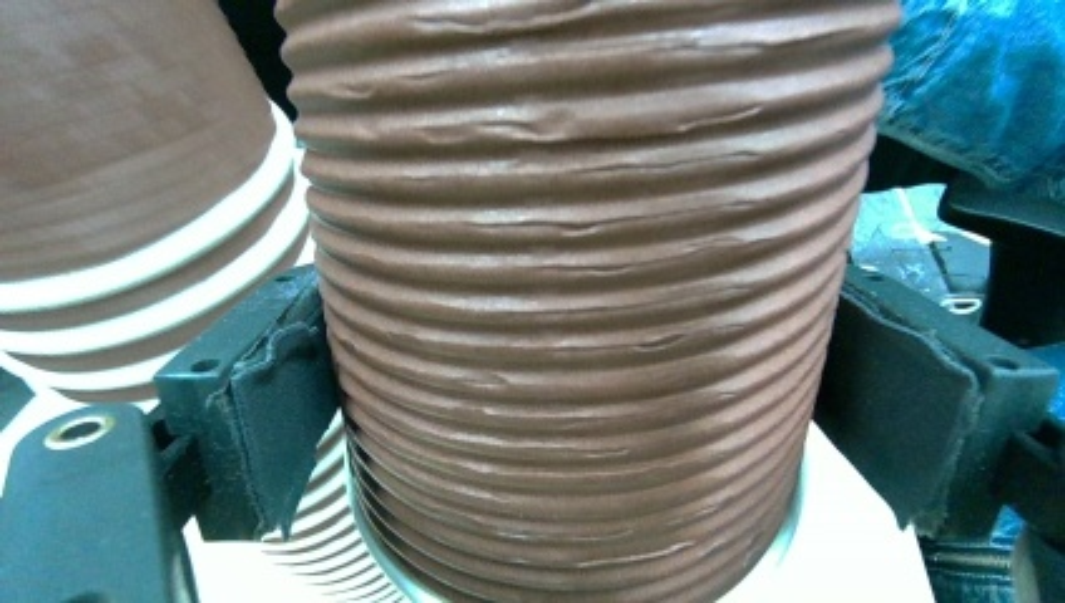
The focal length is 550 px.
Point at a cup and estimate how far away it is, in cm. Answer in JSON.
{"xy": [591, 252], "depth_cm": 5.4}
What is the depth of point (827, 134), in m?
0.055
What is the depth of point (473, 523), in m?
0.071
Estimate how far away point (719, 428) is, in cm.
6.5
